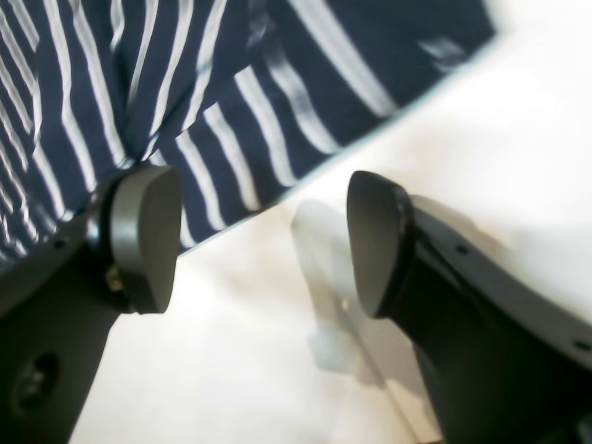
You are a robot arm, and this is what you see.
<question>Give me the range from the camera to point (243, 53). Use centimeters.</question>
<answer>18.0</answer>
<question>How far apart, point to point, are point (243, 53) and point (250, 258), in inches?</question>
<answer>4.4</answer>
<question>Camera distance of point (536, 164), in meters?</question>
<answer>0.141</answer>
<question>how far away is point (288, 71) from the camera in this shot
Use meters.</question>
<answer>0.172</answer>
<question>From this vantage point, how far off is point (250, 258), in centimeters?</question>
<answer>19.6</answer>
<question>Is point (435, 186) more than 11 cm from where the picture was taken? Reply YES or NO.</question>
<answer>YES</answer>
